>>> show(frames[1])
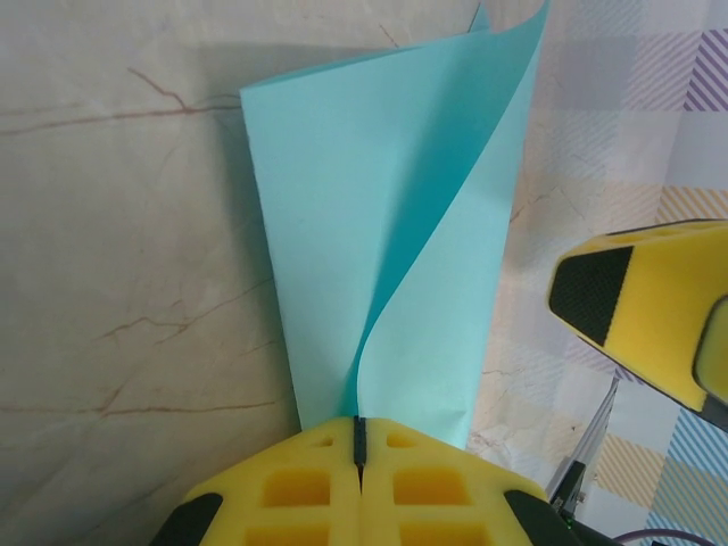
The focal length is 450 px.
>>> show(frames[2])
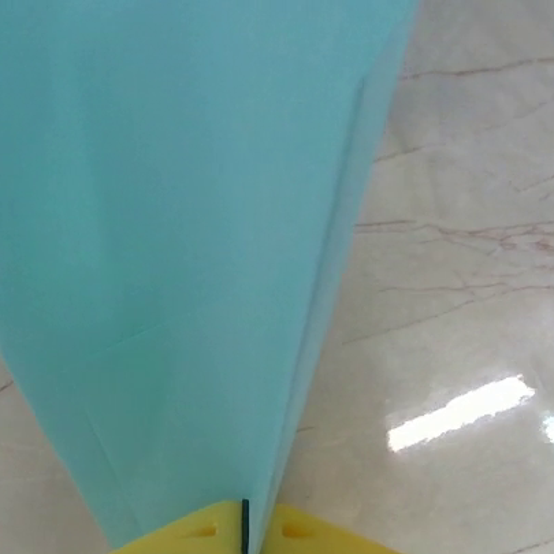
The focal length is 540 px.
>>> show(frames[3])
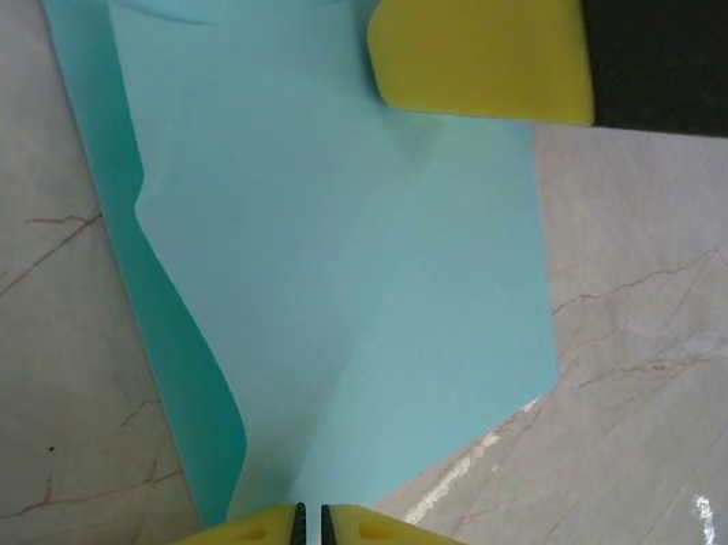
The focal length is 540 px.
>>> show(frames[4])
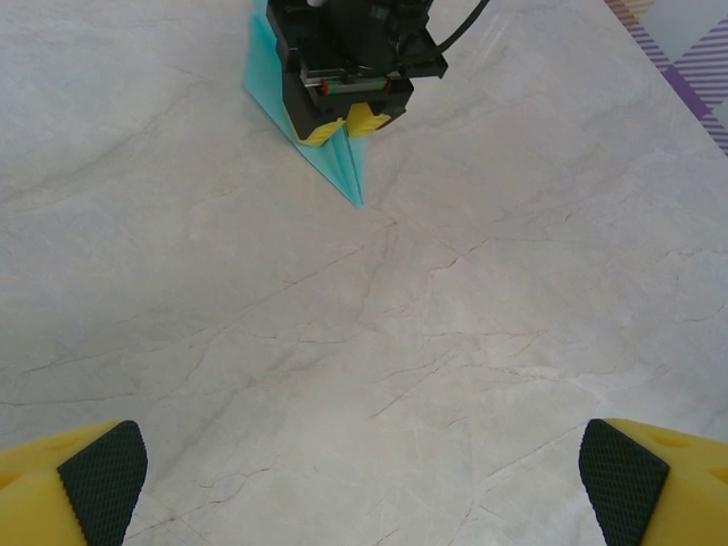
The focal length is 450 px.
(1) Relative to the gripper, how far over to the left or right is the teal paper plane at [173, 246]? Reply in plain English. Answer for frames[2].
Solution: The side-to-side move that centers the gripper on the teal paper plane at [173, 246] is 1.3 cm left.
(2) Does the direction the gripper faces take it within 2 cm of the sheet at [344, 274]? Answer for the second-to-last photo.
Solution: no
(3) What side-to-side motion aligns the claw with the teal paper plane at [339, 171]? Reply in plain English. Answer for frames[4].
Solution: Seen from the wrist camera, the teal paper plane at [339, 171] is offset from the fingertips by 1.4 cm left.
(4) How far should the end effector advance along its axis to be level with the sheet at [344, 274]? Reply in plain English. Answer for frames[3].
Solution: The axial distance from the jaws to the sheet at [344, 274] is 2.4 cm.
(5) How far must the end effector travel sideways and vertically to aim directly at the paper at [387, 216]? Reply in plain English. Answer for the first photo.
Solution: In the wrist camera view, aligning the jaws with the paper at [387, 216] takes a move of 0.5 cm right and 4.4 cm up.
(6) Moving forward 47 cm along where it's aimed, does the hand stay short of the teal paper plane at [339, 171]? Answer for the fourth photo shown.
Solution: no
